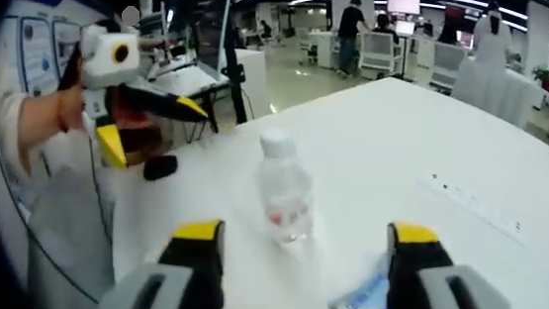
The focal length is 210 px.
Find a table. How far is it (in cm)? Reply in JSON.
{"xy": [394, 140], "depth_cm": 48.3}
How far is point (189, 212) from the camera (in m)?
0.312
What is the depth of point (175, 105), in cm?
21.7
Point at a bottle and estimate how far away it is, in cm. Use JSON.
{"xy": [283, 189], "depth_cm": 19.5}
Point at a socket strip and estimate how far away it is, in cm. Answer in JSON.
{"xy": [473, 204], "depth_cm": 27.7}
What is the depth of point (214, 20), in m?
0.477
